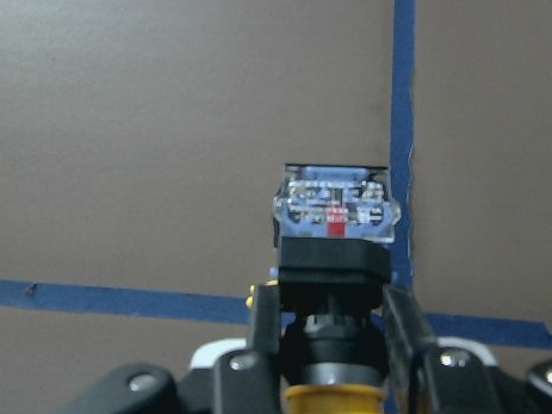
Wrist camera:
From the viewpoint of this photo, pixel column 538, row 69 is 21.9 cm away.
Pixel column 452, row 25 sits 22.9 cm from the camera.
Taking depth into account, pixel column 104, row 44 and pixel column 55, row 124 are 4.1 cm apart.
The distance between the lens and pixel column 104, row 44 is 23.3 cm.
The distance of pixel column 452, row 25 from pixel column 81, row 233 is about 16.9 cm.
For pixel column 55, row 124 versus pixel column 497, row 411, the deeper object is pixel column 55, row 124.
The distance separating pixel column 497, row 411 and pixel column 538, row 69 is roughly 16.8 cm.
